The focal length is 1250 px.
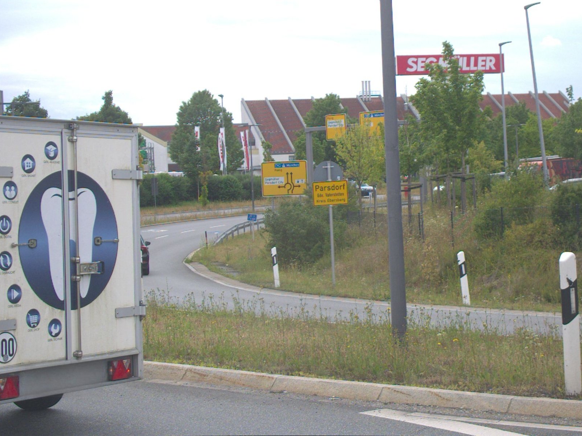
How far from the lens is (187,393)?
10247 mm

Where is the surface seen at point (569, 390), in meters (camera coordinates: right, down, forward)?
(1.99, 1.23, 8.94)

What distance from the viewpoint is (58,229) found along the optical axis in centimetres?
761

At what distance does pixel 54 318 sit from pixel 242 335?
6885mm

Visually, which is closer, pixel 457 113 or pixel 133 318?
pixel 133 318

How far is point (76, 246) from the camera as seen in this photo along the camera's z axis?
7.67 meters

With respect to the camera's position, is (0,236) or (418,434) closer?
(0,236)

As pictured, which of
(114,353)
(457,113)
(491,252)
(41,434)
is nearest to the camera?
(114,353)

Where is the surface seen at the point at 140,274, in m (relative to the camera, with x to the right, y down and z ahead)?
(-0.98, 0.37, 8.18)

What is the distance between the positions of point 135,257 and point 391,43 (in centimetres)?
459

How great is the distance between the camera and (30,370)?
7389mm

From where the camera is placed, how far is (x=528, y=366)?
1059 cm

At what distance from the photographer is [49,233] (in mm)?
7547

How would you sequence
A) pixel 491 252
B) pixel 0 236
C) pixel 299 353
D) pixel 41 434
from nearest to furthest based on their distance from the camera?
pixel 0 236
pixel 41 434
pixel 299 353
pixel 491 252

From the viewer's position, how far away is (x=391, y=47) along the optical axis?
11.8 meters

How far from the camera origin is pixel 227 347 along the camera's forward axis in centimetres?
1273

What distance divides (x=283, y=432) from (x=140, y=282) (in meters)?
1.36

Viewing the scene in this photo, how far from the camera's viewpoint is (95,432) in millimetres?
8580

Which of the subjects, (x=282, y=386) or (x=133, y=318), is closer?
(x=133, y=318)

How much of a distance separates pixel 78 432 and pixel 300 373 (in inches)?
99.0

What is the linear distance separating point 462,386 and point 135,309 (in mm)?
2756

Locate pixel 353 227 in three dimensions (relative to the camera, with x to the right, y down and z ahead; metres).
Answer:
(2.20, 0.34, 43.62)

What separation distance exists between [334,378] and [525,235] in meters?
20.0
